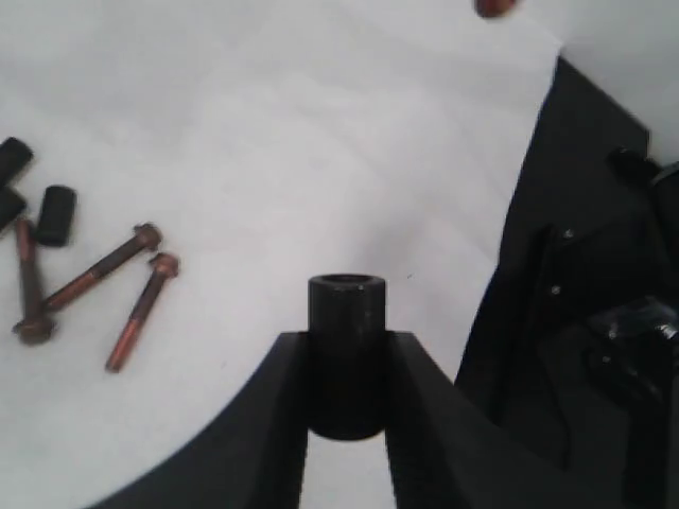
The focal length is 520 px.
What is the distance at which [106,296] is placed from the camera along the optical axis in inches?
12.16

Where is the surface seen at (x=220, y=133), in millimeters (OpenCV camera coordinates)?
(-89, -74, 391)

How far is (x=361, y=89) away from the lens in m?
0.48

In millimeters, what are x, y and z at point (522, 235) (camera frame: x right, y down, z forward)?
(170, 4, 492)

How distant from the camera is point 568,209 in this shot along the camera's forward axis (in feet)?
1.77

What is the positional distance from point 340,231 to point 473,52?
303 mm

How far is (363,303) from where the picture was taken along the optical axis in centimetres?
10.5

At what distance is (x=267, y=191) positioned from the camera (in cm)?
38.8

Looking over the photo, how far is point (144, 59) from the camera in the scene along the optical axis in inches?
15.22

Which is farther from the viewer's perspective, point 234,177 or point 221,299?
point 234,177

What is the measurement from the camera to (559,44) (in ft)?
2.16

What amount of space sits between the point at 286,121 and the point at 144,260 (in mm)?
164

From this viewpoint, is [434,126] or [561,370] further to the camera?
[434,126]

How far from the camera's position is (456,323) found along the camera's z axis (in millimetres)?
416

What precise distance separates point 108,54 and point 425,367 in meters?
0.36

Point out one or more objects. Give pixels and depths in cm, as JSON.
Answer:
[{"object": "held sleeve", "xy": [347, 340], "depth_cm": 10.4}]

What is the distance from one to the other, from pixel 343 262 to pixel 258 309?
0.255 ft

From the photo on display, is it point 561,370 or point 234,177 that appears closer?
point 234,177
